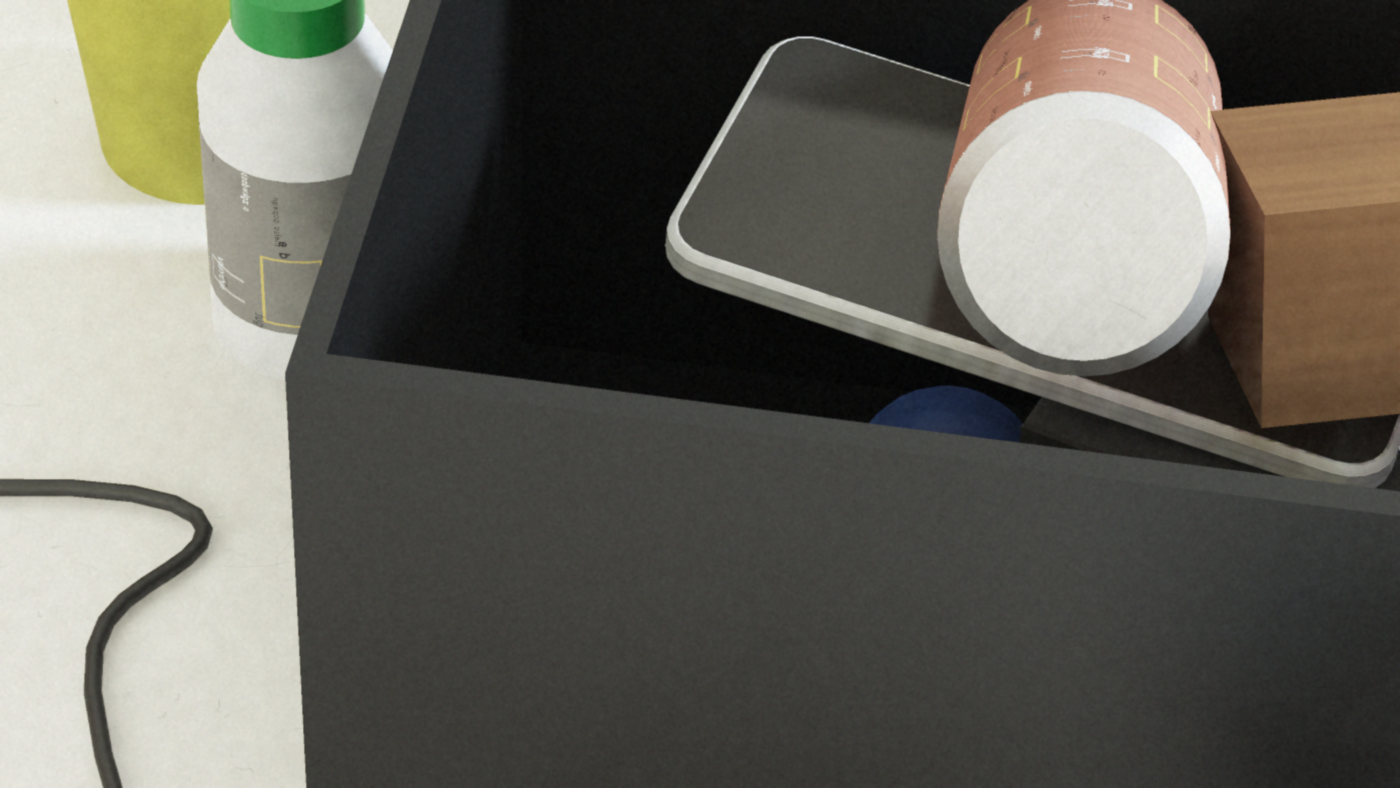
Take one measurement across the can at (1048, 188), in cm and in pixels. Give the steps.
Real span: about 5.1 cm
Edges: (945, 188), (1226, 188)
Span in the image = 1226 - 945 = 281 px
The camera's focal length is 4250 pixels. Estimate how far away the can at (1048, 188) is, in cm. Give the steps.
Distance = focal length * real span / span in the image = 4250 * 5.1 / 281 = 77.1 cm
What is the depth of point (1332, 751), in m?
0.77
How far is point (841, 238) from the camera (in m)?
0.85
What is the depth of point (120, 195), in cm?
103.5
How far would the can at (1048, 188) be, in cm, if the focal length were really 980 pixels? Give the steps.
Distance = focal length * real span / span in the image = 980 * 5.1 / 281 = 17.8 cm
